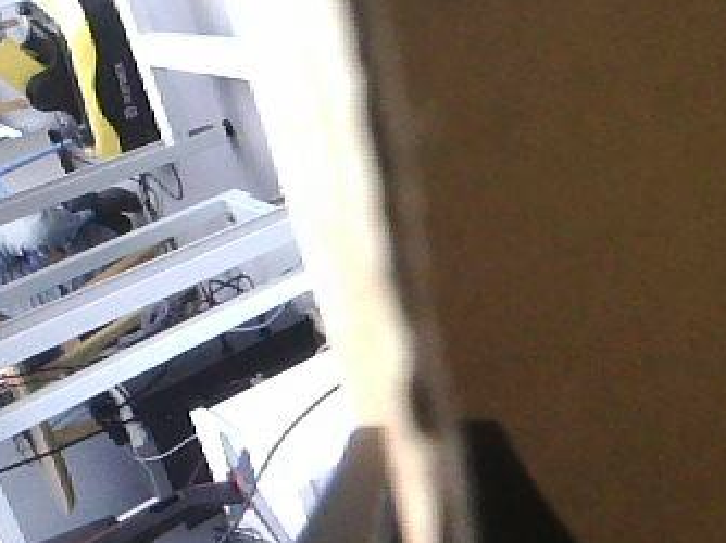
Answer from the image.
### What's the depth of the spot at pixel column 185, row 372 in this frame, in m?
2.460 m.

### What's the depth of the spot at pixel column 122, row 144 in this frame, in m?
3.697 m.

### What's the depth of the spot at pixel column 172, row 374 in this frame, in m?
2.450 m.

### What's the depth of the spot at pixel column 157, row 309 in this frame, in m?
2.477 m.

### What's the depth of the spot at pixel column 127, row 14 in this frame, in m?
3.417 m.

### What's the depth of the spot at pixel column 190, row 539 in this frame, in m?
2.033 m.

